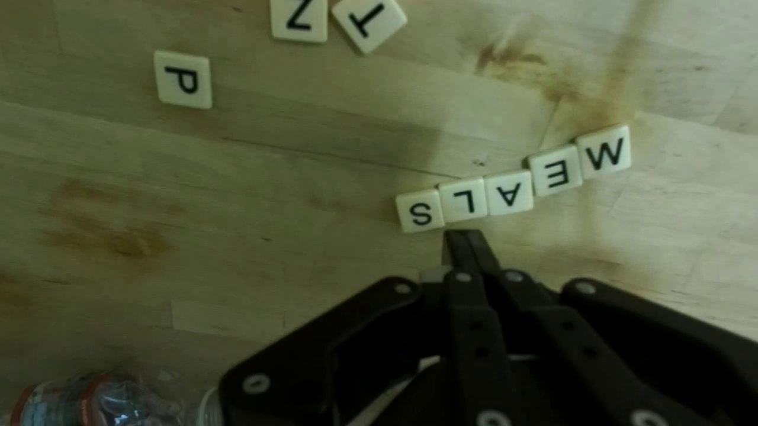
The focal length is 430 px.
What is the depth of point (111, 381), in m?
0.226
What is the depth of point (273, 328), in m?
0.233
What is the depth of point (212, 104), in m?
0.166
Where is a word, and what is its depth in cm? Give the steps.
Location: (490, 196)
Opposite edges: (400, 223), (631, 148)
Size in the image = √((631 − 400)² + (223 − 148)²) = 243 px
True size ≈ 9.6 cm
Distance = focal length × true size ÷ size in the image = 430 × 9.6 ÷ 243 = 17.0 cm
